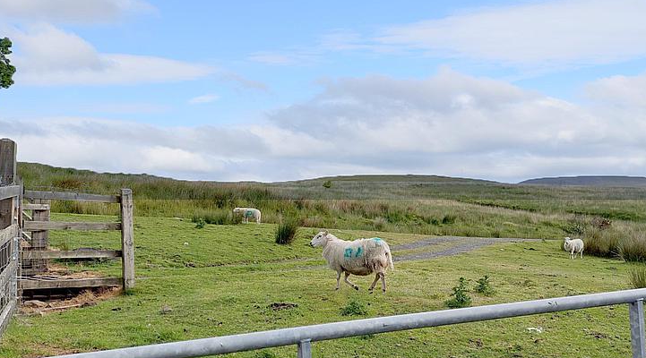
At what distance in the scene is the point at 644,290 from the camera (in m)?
3.28

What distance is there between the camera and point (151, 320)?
9.17 m

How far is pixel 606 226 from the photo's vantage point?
89.9 feet

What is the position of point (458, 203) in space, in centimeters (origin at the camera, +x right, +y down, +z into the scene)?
(929, 169, 4615)

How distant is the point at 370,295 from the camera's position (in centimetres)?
1089

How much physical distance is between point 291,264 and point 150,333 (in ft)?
28.6

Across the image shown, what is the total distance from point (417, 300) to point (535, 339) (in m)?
2.85

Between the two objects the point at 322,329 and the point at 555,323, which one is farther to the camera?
the point at 555,323

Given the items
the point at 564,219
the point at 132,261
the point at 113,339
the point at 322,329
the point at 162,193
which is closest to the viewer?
the point at 322,329

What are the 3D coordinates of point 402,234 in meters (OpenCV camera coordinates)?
(3.21, 2.25, 27.10)

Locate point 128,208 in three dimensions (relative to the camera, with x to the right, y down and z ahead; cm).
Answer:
(-357, 56, 1266)

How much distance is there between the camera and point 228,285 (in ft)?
39.5

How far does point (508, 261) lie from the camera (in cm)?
1859

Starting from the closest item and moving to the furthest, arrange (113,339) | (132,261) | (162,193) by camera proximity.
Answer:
(113,339) < (132,261) < (162,193)

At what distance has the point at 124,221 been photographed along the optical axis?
12550 millimetres

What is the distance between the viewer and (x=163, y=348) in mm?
2195

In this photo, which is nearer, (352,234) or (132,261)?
(132,261)

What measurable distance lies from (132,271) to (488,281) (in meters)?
6.61

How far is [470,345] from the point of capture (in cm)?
754

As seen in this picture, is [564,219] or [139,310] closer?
[139,310]

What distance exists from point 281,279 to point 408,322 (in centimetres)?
1028

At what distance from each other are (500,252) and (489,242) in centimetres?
433

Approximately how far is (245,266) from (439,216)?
2081cm
